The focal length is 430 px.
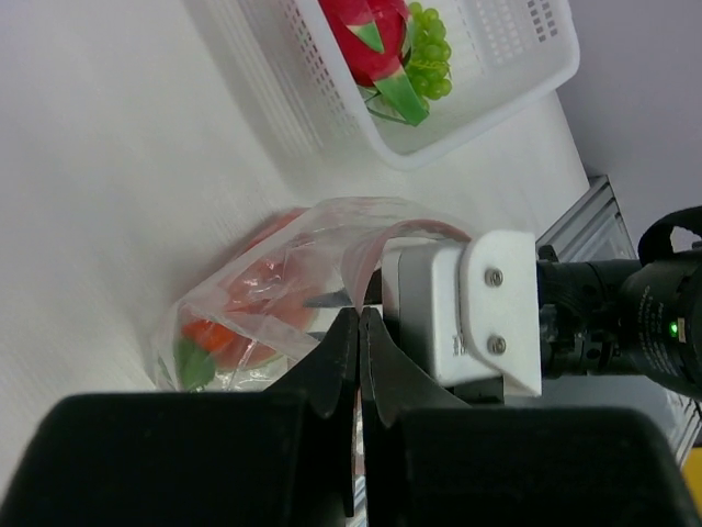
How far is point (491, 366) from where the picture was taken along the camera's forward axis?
0.409 ft

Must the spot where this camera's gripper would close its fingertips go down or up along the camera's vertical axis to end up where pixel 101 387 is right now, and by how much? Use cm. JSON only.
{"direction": "down", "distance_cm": 7.5}

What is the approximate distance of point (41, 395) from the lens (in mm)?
304

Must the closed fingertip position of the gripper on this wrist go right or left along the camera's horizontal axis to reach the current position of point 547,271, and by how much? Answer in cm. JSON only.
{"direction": "right", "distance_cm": 8.9}

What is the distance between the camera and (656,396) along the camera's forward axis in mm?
798

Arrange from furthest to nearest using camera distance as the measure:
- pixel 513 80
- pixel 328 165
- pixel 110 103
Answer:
pixel 513 80 > pixel 328 165 > pixel 110 103

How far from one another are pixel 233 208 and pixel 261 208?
0.027m

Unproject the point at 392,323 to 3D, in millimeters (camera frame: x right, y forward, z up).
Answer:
(12, 146, -20)

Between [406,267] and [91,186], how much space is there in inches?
11.61

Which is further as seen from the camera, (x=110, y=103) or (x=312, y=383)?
(x=110, y=103)

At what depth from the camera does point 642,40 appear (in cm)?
58.3

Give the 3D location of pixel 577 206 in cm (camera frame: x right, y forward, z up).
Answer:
(35.4, 68.1, 9.2)

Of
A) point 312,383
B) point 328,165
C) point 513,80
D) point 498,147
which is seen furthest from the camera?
point 498,147

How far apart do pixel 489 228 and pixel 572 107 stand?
0.306 m

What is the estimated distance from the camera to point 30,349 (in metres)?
0.302

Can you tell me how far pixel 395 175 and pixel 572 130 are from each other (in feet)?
1.374

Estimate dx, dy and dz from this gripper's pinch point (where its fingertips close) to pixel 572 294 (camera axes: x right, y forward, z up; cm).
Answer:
(9.6, 4.3, 0.5)

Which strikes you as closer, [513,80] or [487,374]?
[487,374]

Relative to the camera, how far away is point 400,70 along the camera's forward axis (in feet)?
1.305

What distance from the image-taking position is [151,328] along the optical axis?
34.5cm

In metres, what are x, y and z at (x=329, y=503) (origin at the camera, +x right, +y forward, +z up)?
(-0.004, 0.064, -0.036)

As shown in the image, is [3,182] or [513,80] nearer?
[3,182]

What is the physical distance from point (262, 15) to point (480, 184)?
32.5cm

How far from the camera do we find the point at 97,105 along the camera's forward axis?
329 mm

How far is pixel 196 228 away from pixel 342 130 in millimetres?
184

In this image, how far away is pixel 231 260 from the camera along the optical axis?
380 mm

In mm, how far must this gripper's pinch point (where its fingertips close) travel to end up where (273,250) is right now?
232
